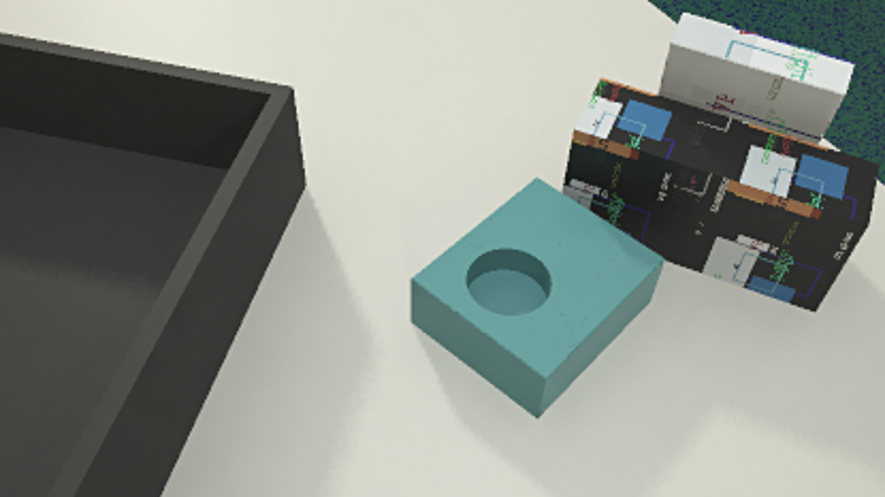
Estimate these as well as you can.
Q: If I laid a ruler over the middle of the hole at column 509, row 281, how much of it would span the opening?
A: 32 mm
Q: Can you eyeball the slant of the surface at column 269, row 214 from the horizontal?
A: 90°
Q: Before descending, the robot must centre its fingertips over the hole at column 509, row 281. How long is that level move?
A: 175 mm
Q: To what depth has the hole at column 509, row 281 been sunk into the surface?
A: 13 mm
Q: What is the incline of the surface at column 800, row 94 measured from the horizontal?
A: 79°
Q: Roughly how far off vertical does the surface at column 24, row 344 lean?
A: 90°
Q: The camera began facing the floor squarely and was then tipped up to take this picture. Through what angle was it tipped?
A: 41°
